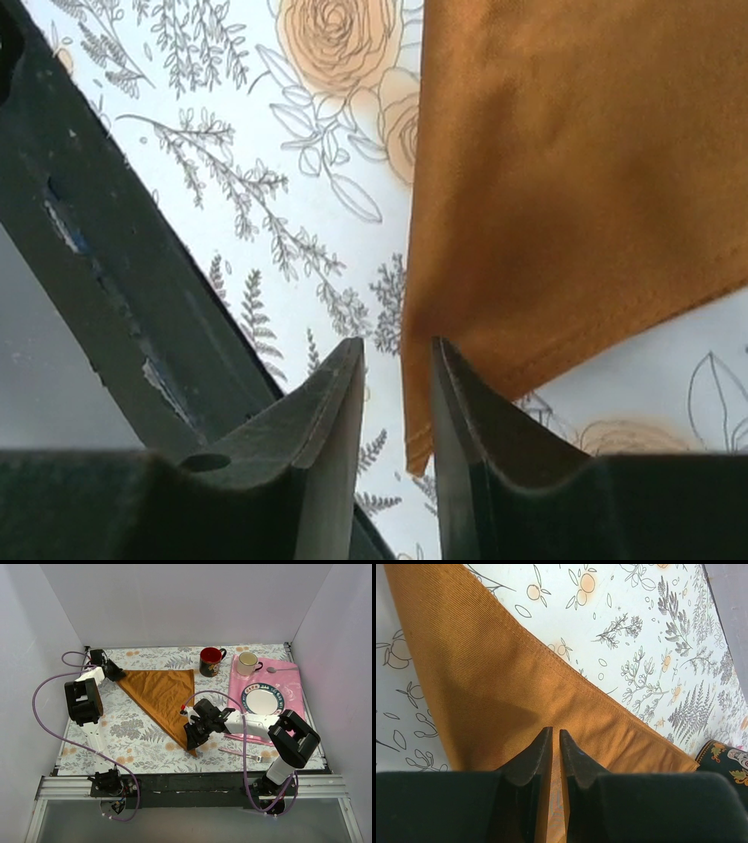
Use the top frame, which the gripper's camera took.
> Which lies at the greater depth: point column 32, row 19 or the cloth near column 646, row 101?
point column 32, row 19
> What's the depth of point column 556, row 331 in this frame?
about 144 millimeters
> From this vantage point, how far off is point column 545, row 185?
about 133 millimeters
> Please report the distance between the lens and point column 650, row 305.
about 132 millimeters
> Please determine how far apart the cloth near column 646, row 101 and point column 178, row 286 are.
about 194 millimeters
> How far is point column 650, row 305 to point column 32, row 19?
about 254 millimeters
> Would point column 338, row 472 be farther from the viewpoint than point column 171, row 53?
no
